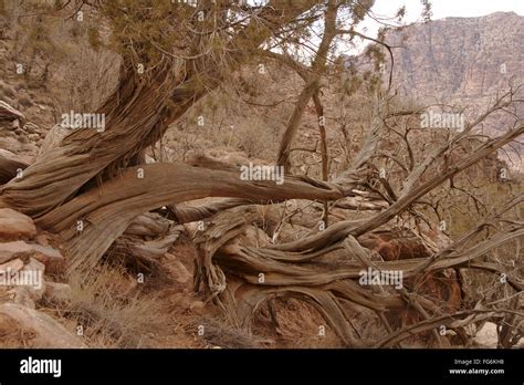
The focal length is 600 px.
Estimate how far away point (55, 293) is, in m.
5.312
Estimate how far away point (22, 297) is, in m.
4.805
